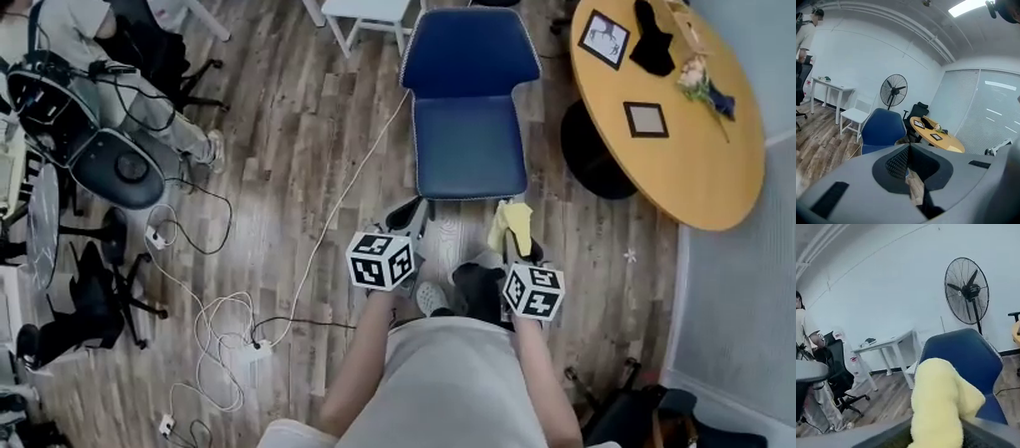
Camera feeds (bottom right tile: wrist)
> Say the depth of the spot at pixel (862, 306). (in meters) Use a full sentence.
By my estimate, the spot at pixel (862, 306) is 2.36 m from the camera.
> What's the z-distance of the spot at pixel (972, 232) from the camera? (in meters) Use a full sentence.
The photo places the spot at pixel (972, 232) at a depth of 1.32 m.
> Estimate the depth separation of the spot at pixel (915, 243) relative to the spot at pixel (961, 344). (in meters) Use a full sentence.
Depth-wise, the spot at pixel (915, 243) exceeds the spot at pixel (961, 344) by 1.08 m.
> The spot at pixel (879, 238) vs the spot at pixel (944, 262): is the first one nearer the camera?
No
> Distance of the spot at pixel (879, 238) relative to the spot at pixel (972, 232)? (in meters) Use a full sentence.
A string stretched from the spot at pixel (972, 232) to the spot at pixel (879, 238) would measure 1.39 m.
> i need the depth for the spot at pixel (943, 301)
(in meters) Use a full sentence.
In this image, the depth of the spot at pixel (943, 301) is roughly 1.75 m.
